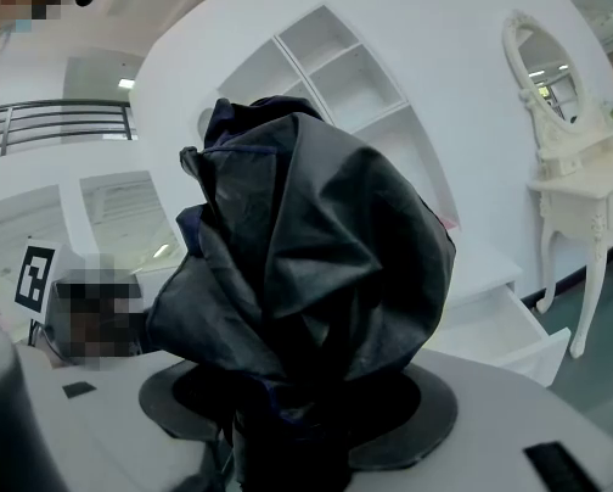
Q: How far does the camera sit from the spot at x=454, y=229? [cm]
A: 61.3 centimetres
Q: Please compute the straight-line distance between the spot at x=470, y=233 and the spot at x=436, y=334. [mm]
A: 403 millimetres
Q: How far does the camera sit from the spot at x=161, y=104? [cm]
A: 117.1 centimetres
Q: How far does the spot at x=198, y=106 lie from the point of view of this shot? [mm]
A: 793 millimetres
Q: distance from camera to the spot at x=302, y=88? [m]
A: 0.660 metres
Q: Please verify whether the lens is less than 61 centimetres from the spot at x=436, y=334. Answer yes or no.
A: yes
